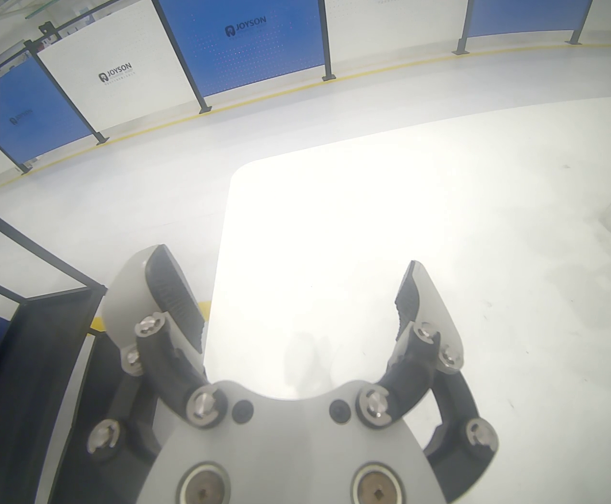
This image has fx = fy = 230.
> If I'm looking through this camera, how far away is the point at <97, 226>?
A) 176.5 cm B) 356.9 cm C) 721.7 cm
A
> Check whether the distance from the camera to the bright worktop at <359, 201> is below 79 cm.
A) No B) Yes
B
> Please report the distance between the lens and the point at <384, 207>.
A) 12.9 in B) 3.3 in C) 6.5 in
A
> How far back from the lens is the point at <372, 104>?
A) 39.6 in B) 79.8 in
B
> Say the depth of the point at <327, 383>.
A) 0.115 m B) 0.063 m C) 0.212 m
C
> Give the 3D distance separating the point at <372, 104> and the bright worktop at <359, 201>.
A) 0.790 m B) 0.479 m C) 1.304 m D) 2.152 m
D
